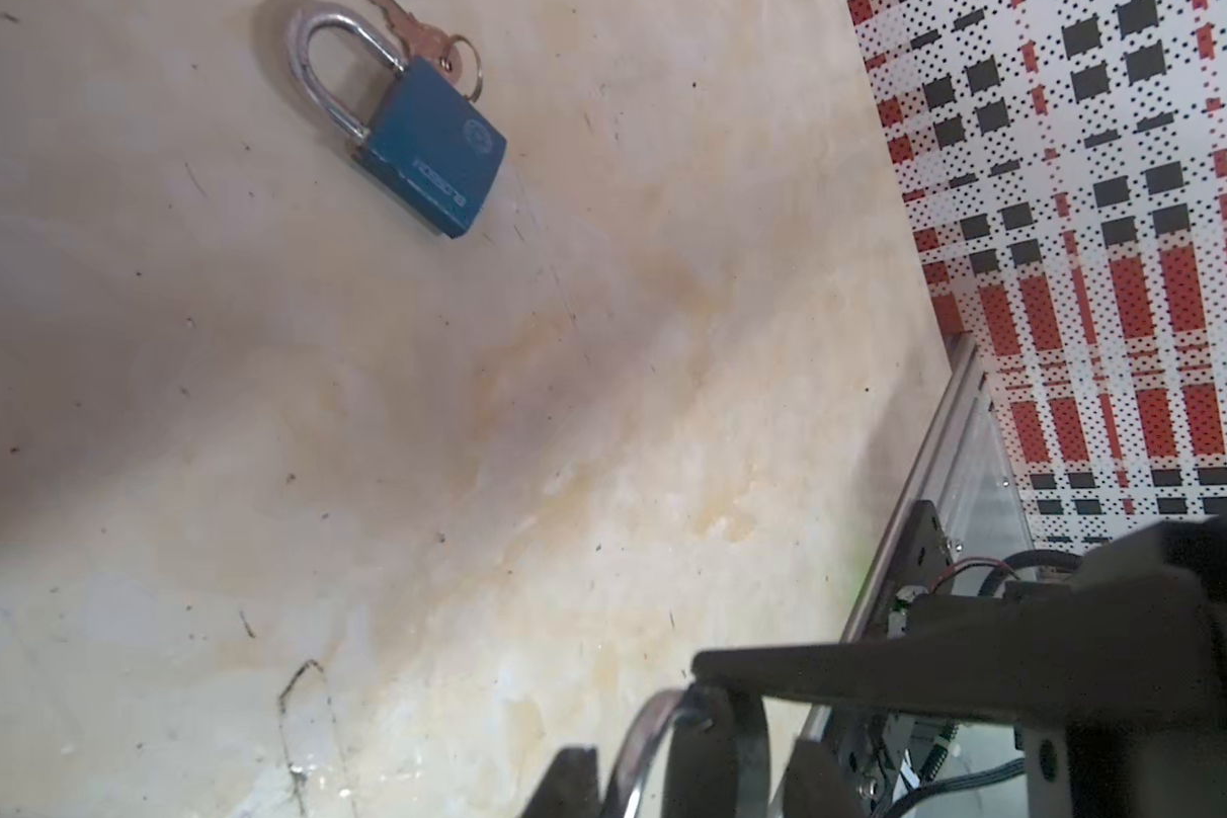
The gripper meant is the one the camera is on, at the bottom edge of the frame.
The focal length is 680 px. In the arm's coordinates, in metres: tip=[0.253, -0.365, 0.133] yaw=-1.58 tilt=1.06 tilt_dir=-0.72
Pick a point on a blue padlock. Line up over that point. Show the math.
Blue padlock: at (429, 146)
Going straight down, the gripper lands at: (307, 702)
Offset right in the picture ≈ 0.006 m
Offset up in the picture ≈ 0.142 m
Picture right, in the arm's axes = (cos(yaw), sin(yaw)) = (cos(-1.58), sin(-1.58)) = (-0.009, -1.000)
Picture up, in the arm's axes = (-sin(yaw), cos(yaw)) = (1.000, -0.009)
Move = offset right × picture right + offset up × picture up = 0.006 × (-0.009, -1.000) + 0.142 × (1.000, -0.009) = (0.142, -0.007) m
Target = tip + move = (0.253, -0.365) + (0.142, -0.007) = (0.395, -0.372) m
Length of the move = √(0.142² + (-0.007)²) = 0.142 m
Lined up before moving (within 0.02 m)? 0.142 ≥ 0.02, so no
